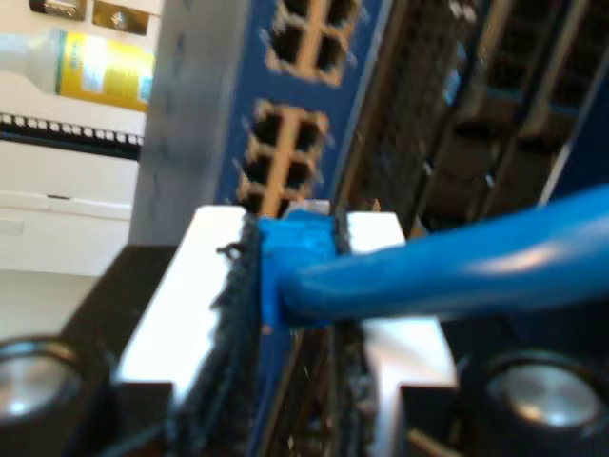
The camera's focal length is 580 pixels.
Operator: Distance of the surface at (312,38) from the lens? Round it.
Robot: Approx. 0.19 meters
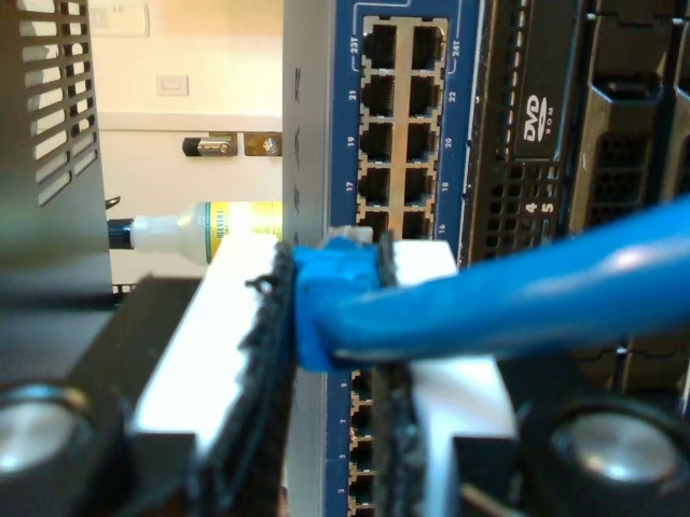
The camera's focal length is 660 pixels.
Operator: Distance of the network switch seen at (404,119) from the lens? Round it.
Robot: Approx. 0.20 meters
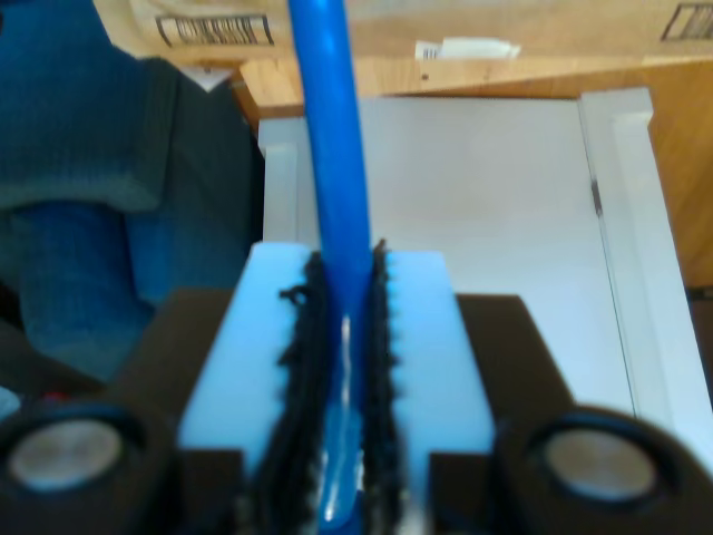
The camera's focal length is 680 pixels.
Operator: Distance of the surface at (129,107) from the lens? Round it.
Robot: Approx. 1.36 meters
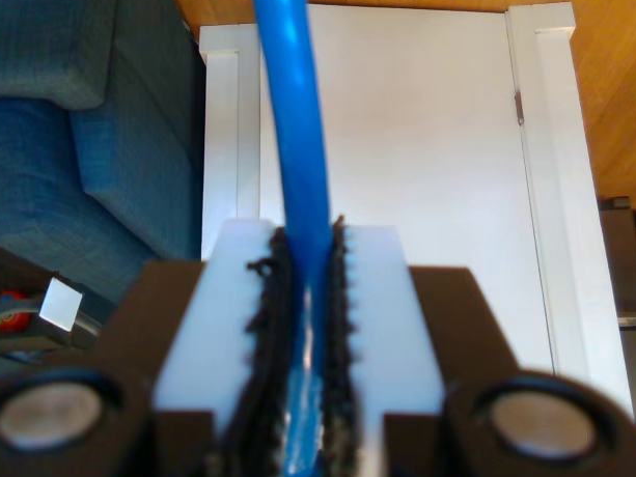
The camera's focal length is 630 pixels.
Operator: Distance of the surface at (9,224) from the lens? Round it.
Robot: Approx. 1.20 meters
